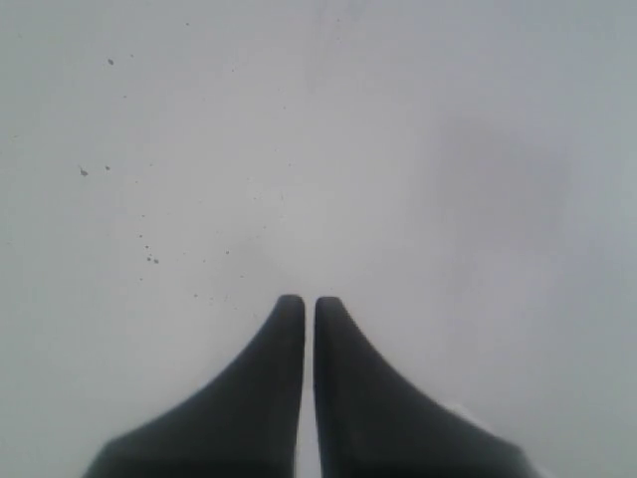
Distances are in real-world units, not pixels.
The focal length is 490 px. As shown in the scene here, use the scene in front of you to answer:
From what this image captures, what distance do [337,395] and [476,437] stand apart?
21 millimetres

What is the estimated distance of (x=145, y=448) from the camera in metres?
0.055

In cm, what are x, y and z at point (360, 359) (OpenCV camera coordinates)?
(0.7, 2.4, 8.2)

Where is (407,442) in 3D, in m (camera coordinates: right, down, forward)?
(0.010, 0.025, 0.054)

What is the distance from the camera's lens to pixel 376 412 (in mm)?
64

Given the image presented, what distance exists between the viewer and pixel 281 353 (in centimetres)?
8.7

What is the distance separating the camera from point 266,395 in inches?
2.79

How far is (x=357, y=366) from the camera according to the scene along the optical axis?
0.261 feet

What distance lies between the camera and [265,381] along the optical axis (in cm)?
7.5

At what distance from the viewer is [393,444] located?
0.054 meters

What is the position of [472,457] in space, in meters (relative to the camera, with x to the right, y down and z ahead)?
(0.016, 0.024, 0.050)

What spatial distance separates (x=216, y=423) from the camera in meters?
0.062

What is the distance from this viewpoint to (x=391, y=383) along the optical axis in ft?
0.243
